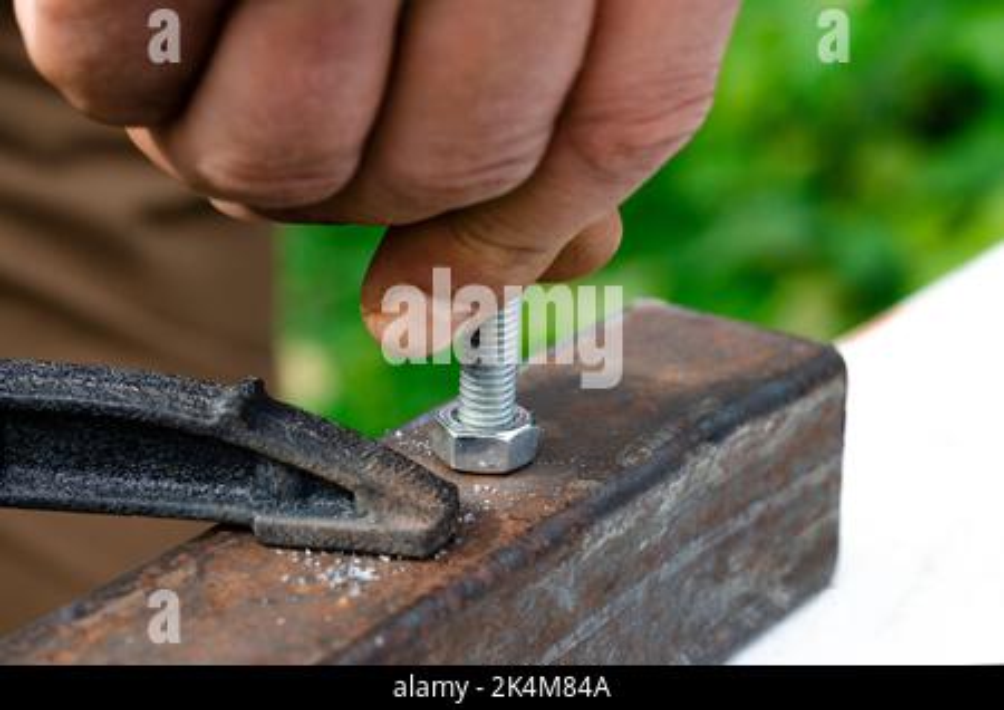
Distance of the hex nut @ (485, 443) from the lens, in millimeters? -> Close to 404 millimeters.
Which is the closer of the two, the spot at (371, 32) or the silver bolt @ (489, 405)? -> It's the spot at (371, 32).
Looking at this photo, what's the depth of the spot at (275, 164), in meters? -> It's 0.331 meters away.
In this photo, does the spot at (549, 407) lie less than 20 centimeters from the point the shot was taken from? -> no
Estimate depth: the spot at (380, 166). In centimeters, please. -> It's 33.5 centimeters away.
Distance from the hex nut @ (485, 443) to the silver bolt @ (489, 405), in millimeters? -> 5 millimeters or so.
